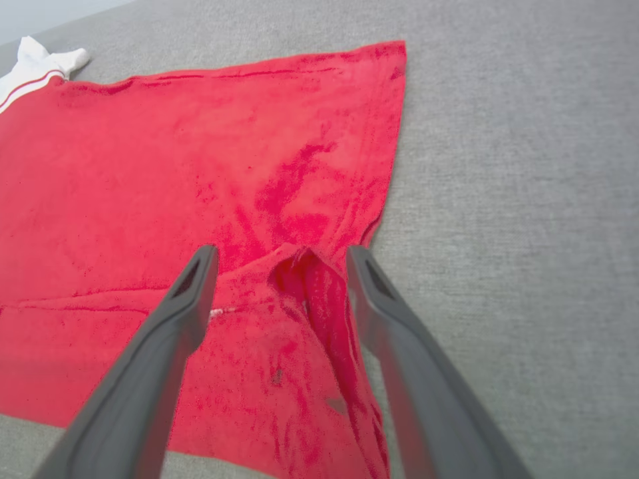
* **the spot at pixel x=260, y=203 camera range:** 176 millimeters
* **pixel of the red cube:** not visible
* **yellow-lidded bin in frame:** 0
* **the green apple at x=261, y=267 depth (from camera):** green apple not found
* **the spot at pixel x=623, y=38 depth estimate:** 198 millimeters
